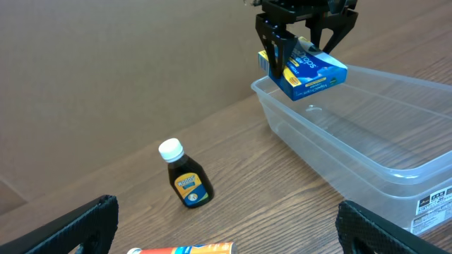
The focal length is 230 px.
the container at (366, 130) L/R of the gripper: Right
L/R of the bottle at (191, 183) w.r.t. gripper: Left
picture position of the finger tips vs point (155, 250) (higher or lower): Higher
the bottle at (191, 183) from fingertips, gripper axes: 2.0 inches left; 5.6 inches down; 7.4 inches forward
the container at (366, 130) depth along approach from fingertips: 9.9 inches
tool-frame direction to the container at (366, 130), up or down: Down
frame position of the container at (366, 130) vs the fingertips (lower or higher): Higher
